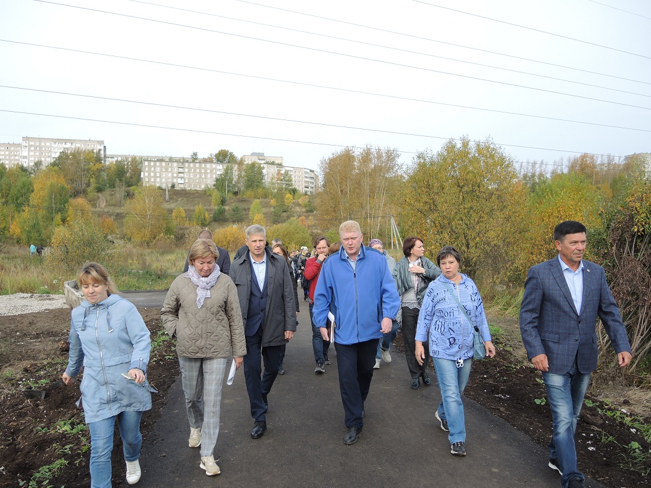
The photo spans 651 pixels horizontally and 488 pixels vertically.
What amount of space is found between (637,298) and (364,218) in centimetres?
4741

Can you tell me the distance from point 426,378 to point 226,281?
391cm

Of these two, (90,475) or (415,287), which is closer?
(90,475)

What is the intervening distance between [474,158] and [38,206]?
61524 millimetres

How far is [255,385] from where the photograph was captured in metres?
5.03

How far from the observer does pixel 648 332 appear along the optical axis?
6694 mm

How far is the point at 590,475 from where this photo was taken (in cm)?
404

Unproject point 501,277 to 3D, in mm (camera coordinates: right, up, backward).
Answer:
(5842, -1105, -15755)

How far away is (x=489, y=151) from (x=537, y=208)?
6.24m

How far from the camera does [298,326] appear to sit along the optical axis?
1234cm

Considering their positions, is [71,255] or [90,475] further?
[71,255]

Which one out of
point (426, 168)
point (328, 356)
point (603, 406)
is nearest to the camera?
point (603, 406)

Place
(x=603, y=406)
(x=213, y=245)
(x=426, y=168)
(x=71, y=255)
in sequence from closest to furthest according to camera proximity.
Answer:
(x=213, y=245) < (x=603, y=406) < (x=426, y=168) < (x=71, y=255)

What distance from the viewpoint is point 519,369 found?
24.7 feet

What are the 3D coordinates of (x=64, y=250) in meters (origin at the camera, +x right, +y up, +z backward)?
(-13.46, -0.34, -23.96)

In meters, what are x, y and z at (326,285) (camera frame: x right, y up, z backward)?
(0.01, -0.46, -5.19)

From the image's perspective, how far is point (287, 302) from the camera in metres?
5.29

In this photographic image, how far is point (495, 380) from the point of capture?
7.01 meters

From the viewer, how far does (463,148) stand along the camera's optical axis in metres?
15.1

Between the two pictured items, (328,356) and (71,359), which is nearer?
(71,359)

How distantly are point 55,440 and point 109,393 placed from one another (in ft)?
5.86

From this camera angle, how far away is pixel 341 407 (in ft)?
19.3

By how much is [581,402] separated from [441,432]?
1.58m
